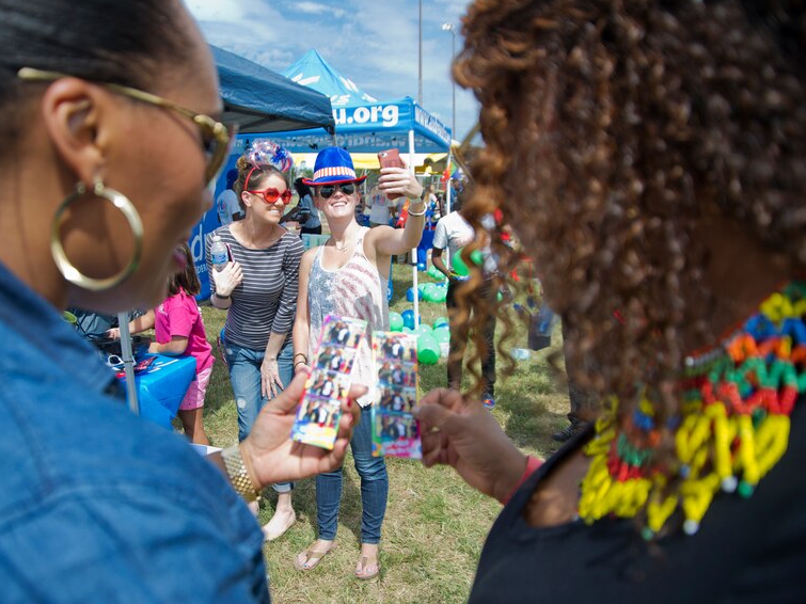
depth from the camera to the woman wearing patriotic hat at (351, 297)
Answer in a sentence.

It's about 260.2 centimetres away.

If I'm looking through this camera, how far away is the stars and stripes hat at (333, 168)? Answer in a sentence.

I'd say 285.4 centimetres.

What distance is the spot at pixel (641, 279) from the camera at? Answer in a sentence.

The depth is 97.6 centimetres.

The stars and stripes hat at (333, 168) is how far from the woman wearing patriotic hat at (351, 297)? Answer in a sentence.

It comes to 60.5 centimetres.

